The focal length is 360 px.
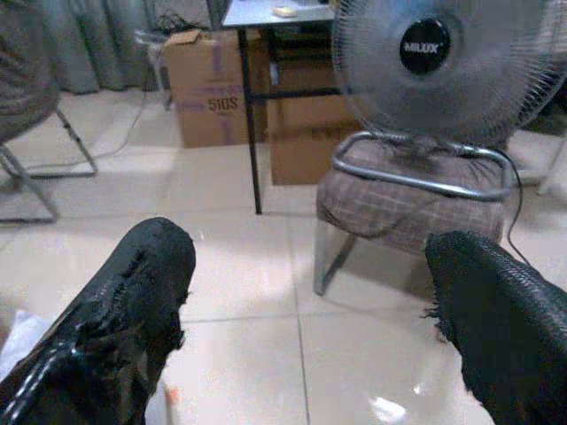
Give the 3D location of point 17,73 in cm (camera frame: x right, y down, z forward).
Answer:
(-88.9, -45.2, 120.8)

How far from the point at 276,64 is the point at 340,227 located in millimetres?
598

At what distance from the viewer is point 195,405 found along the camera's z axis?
0.848m

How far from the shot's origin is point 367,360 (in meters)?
0.912

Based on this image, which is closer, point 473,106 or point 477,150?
point 473,106

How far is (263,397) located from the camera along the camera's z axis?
2.809ft

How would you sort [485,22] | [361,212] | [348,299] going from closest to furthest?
[485,22], [361,212], [348,299]

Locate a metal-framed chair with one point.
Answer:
[27,159]

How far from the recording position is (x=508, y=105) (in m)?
0.694

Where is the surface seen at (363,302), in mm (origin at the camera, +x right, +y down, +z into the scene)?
(234, 272, 1052)

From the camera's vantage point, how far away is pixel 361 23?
2.413 ft

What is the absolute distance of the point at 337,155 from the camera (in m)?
0.911

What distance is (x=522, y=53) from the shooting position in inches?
25.27

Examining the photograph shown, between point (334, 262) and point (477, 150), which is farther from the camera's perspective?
point (334, 262)

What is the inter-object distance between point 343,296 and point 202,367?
0.438m

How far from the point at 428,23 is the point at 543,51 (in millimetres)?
205

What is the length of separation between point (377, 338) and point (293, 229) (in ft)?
1.641

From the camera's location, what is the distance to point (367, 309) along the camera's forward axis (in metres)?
1.031
